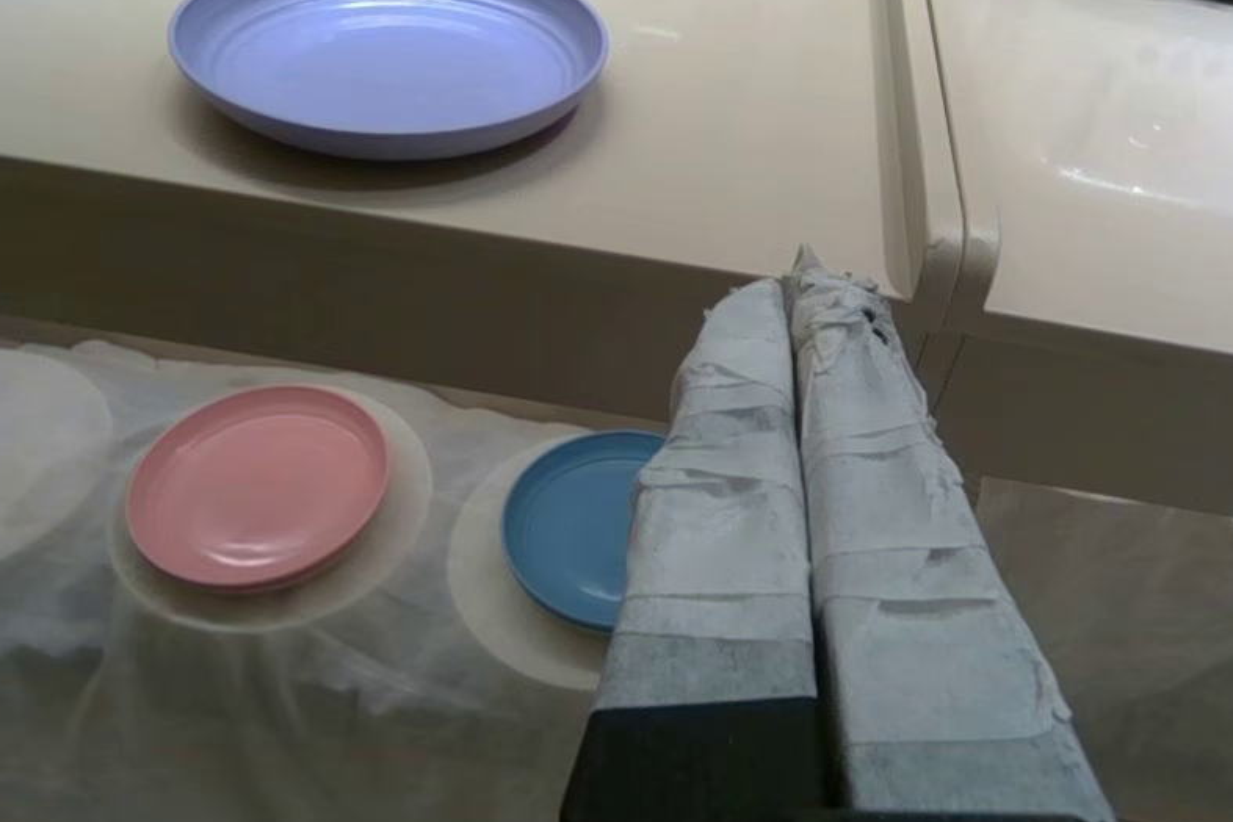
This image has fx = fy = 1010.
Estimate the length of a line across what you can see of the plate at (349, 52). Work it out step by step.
Real size ≈ 19.7 cm
Edge pixels: (169, 43), (605, 65)
Apparent size = √((605 - 169)² + (65 - 43)²) = 437 px
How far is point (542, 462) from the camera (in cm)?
83.3
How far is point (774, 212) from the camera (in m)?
0.452
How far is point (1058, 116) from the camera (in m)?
0.551
